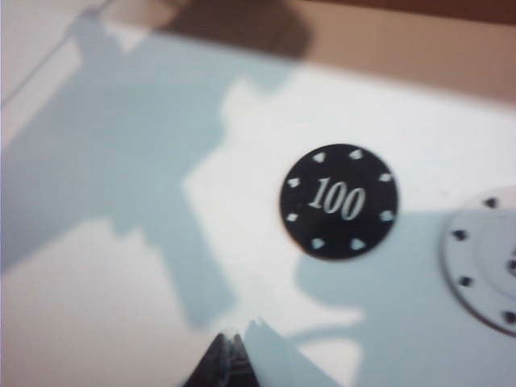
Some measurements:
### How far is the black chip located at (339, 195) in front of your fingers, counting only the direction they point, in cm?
4.1

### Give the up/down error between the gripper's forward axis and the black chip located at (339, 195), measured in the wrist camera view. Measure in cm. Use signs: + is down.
-1.8

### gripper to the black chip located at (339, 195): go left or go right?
right

